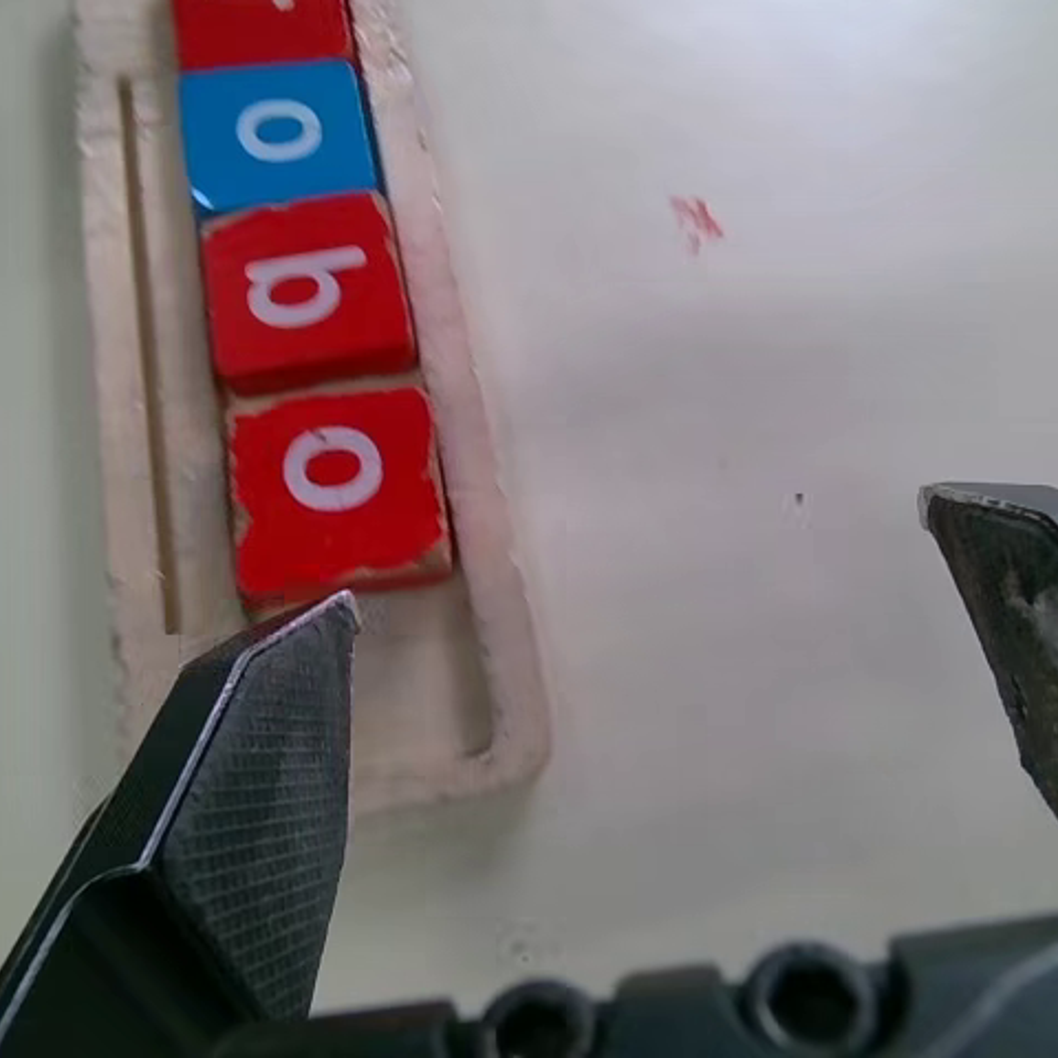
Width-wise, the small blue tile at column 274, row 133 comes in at 0.031 m.
